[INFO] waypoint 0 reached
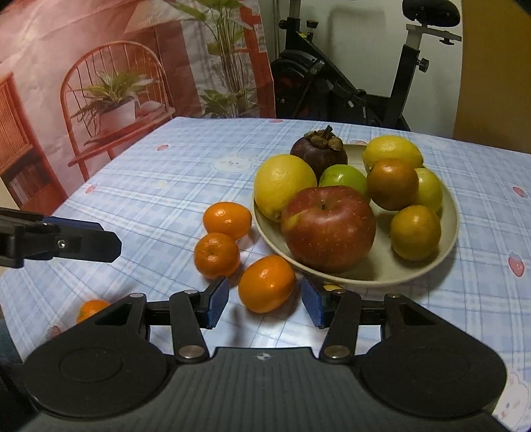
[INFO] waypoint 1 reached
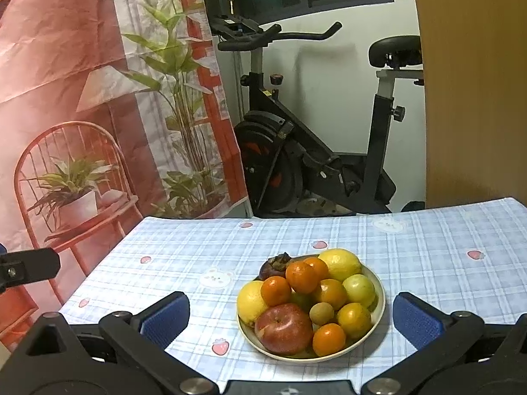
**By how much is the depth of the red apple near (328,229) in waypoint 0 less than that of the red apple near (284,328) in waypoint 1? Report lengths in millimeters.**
186mm

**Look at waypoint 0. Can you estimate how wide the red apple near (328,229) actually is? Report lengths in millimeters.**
62mm

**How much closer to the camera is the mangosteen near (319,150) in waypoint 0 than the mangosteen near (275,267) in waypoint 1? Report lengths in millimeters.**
200mm

